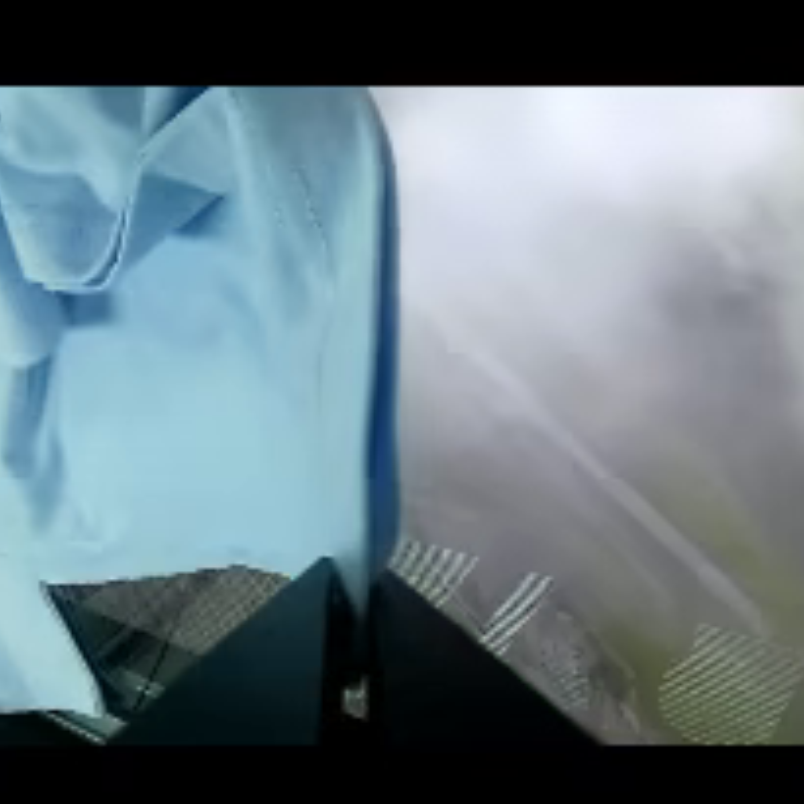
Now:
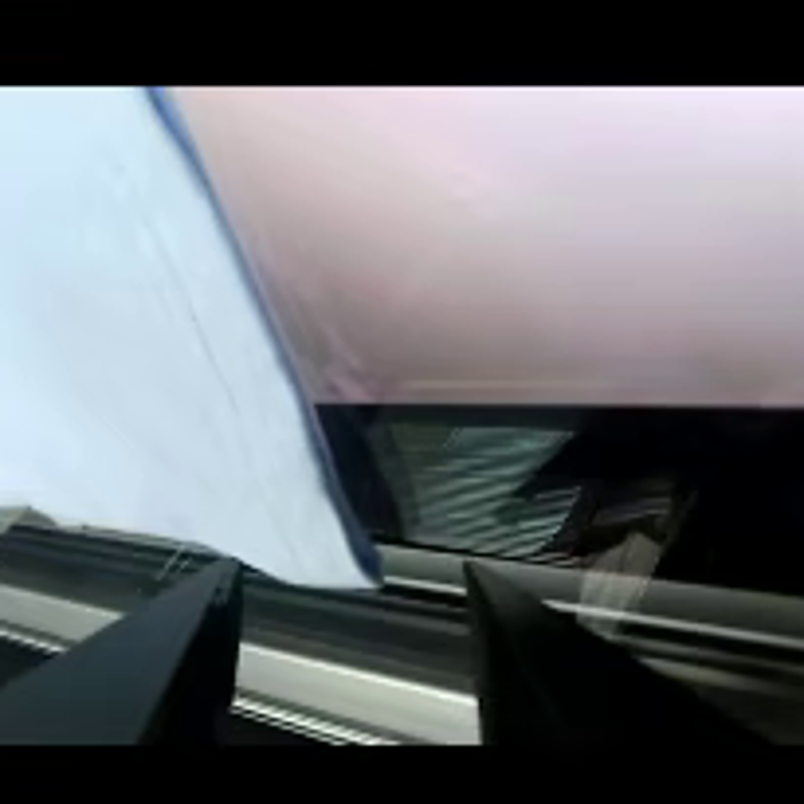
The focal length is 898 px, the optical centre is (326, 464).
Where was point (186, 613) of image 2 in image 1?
on the gripper
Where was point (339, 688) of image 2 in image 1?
out of view
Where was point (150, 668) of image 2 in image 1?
on the gripper
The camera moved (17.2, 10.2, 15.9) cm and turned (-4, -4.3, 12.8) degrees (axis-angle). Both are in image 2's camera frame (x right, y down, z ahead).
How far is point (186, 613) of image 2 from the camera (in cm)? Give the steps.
In image 1: it moves with the camera, so can't triangulate
Estimated depth ~ 13.6 cm
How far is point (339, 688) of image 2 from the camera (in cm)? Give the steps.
In image 1: out of view, so can't triangulate
Estimated depth ~ 25.0 cm
